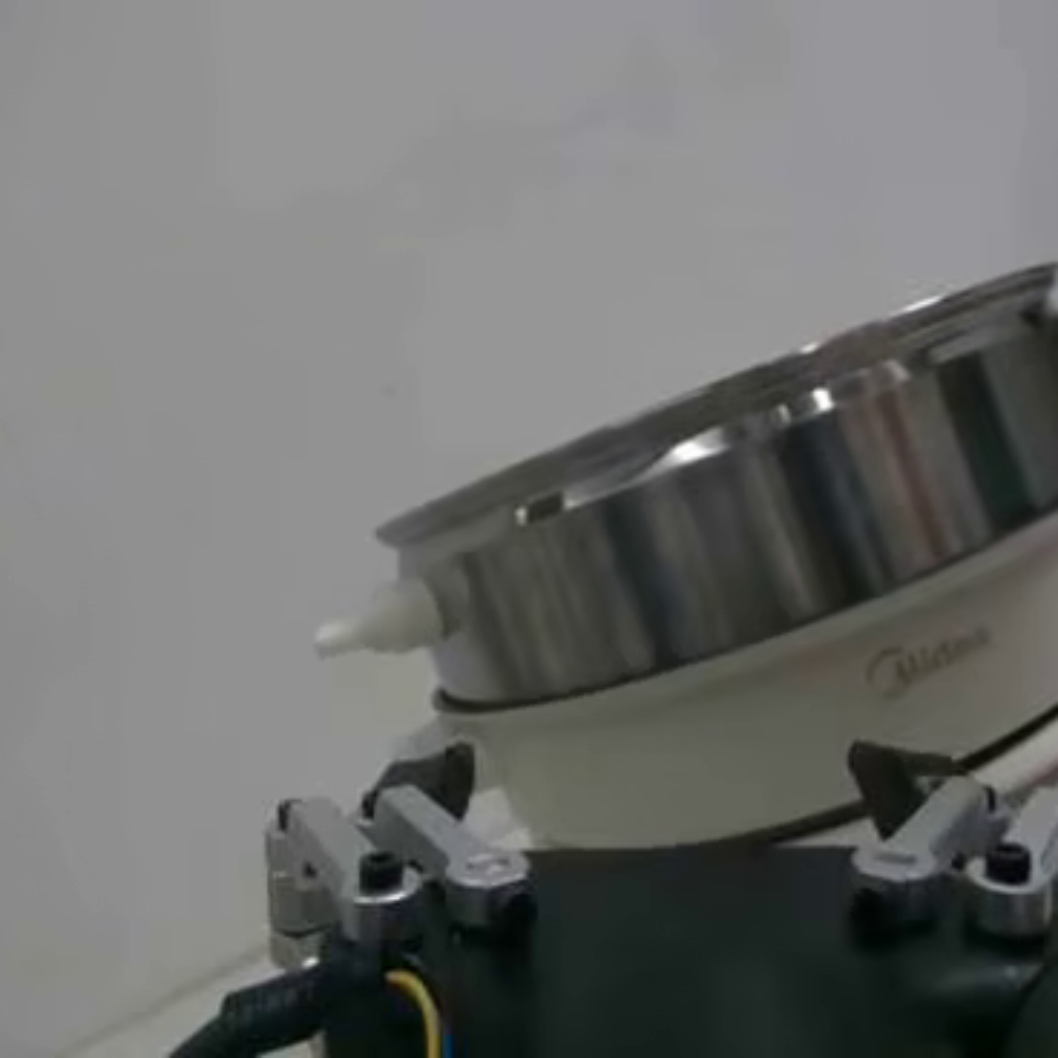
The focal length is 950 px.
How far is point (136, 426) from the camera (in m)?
0.621
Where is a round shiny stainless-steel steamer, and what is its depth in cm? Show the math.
Pixel: (769, 501)
Opposite edges: (711, 386), (802, 622)
Size in pixels = √((802 - 711)² + (622 - 386)²) = 253 px
Physical size ≈ 7.1 cm
Distance from the camera = focal length · physical size / size in pixels = 950 · 7.1 / 253 = 26.7 cm
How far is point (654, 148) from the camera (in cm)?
72.3
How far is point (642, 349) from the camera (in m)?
0.725
